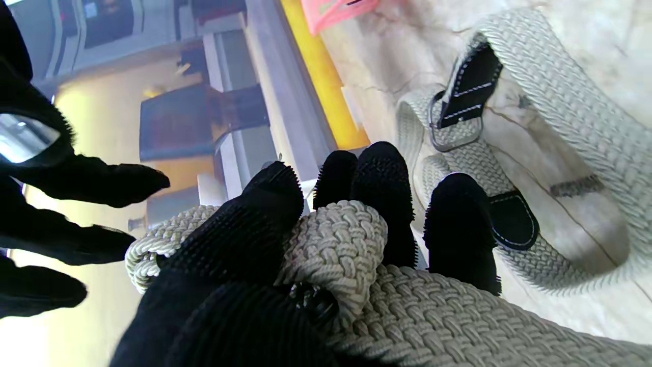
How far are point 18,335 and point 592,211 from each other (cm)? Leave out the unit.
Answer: 64.6
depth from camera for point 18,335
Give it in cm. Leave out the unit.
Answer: 38.3
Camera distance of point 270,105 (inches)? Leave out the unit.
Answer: 22.6
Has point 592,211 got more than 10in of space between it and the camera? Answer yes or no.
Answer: No.
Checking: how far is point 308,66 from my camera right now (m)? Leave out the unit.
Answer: 0.626
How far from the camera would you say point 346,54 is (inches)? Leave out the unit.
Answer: 19.9
